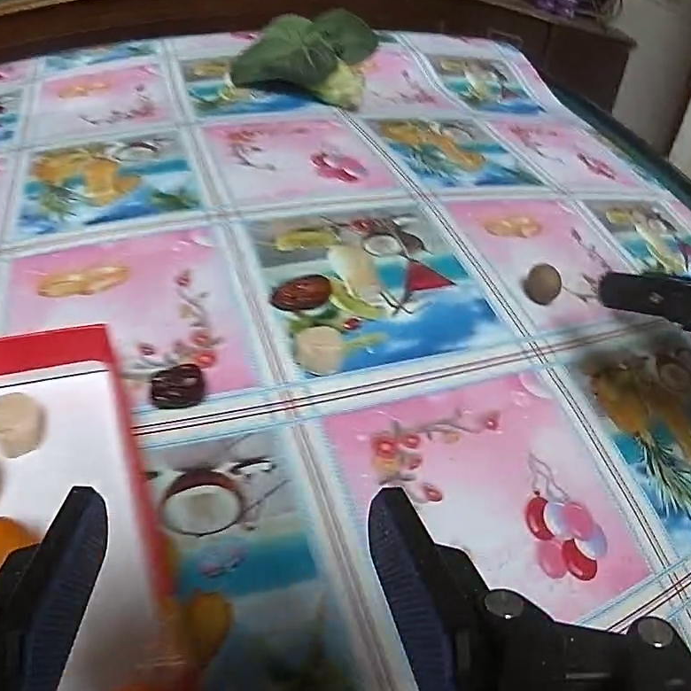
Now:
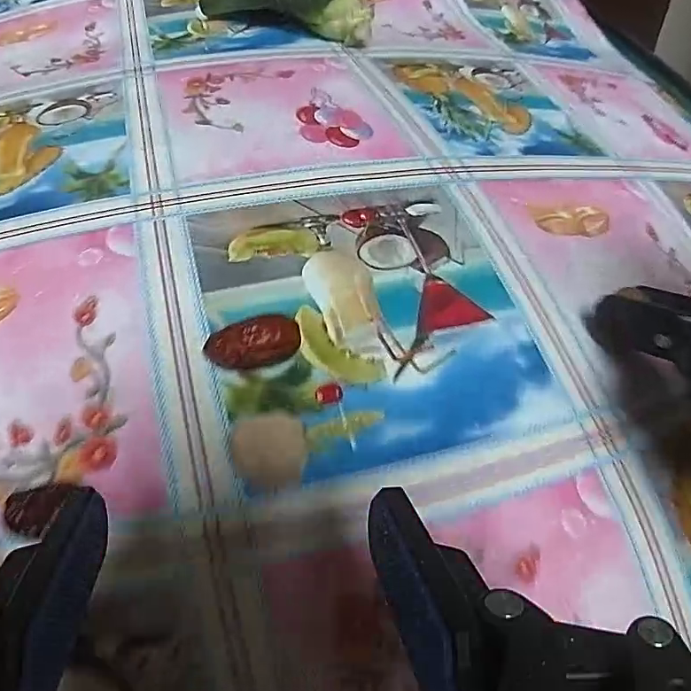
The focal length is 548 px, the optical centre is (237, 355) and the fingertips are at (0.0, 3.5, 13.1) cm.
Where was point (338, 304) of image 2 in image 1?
[352, 275]
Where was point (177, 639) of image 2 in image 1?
[271, 460]
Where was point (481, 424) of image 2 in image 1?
[451, 343]
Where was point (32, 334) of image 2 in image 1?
[145, 292]
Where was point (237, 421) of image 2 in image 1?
[295, 338]
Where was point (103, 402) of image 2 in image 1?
[204, 330]
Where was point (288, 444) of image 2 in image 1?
[329, 350]
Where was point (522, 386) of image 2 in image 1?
[477, 323]
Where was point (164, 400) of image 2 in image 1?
[247, 327]
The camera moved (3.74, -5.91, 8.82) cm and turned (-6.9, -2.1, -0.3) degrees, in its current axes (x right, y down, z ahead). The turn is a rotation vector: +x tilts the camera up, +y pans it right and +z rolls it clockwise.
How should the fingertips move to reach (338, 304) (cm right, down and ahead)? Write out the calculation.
Match in image 1: (352, 275)
Lens distortion: small
Without the rotation = (352, 275) rotated by (6.9, 2.1, 0.3) degrees = (377, 206)
Parallax in y = 206 − 304 = -98 px
Pixels from centre = 206 − 355 = -149 px
Depth = (focal length × move down − pixels from centre × move ahead) / parallax = (548 × (-5.91) − (-149) × 8.82) / (-98) = (-3238.68 − (-1314.18)) / (-98) = -1924.5 / (-98) = 19.6 cm
Right of the camera = (x − centre x) × depth / focal length = (338 − 237) × 19.6 / 548 = 3.6 cm
Down from the camera = (y − centre y) × depth / focal length = (304 − 355) × 19.6 / 548 = -1.8 cm
Offset = (right, down, depth) − fingertips = (3.6, -1.8, 19.6) − (0.0, 3.5, 13.1) = (3.6, -5.3, 6.5) cm
Between the fingers? no
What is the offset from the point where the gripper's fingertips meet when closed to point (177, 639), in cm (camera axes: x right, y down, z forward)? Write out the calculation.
Match in image 1: (271, 460)
Lens distortion: too large to triangulate
Depth by eye ≈ 13.0 cm
Right of the camera ≈ -1.6 cm
Down from the camera ≈ 7.5 cm
Offset = (right, down, depth) − fingertips = (-1.6, 7.5, 13.0) − (0.0, 3.5, 13.1) = (-1.6, 4.0, -0.1) cm
Between the fingers? no
